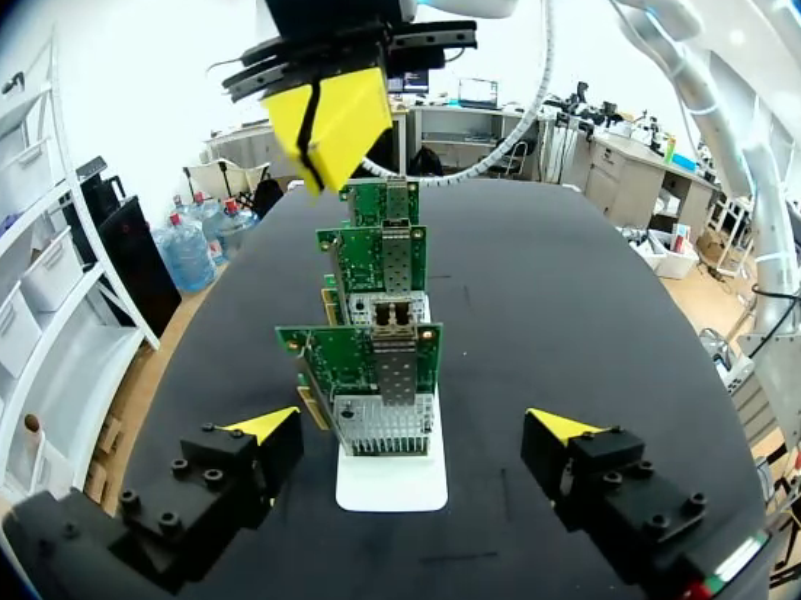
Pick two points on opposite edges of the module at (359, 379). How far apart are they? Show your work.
True size ~ 6.1 cm
Edges: (301, 381), (436, 377)
Size in the image = sqrt((436 - 301)**2 + (381 - 377)**2) = 135 px
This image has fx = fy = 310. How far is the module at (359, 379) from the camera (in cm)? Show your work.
Distance = focal length * true size / size in the image = 310 * 6.1 / 135 = 14.0 cm
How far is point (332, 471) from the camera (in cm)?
20.2
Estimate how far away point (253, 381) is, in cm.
26.2
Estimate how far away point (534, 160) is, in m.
2.381
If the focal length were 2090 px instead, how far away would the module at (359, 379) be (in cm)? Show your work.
Distance = focal length * true size / size in the image = 2090 * 6.1 / 135 = 94.4 cm
